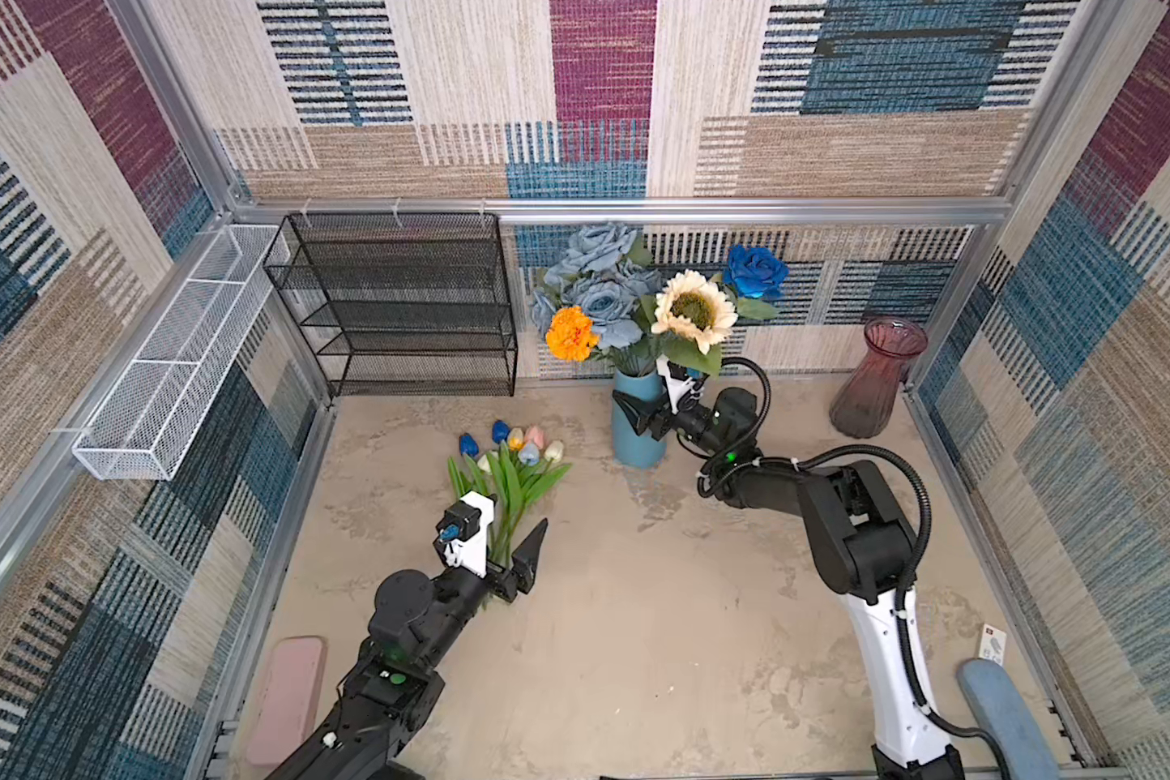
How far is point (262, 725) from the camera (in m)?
0.815
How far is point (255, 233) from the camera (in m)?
0.954
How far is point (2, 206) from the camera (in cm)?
59.2
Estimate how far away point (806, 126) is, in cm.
89.7
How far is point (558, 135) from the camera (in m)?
0.895
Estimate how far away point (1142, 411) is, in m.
0.752
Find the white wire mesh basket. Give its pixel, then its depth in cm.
(147, 422), 71.8 cm
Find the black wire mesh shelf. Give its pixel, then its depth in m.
(390, 302), 1.122 m
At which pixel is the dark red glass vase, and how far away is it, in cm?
(864, 406), 108.1 cm
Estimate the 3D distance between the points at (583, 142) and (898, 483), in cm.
77.7
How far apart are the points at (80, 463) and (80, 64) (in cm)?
45.1
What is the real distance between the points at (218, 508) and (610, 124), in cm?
80.9
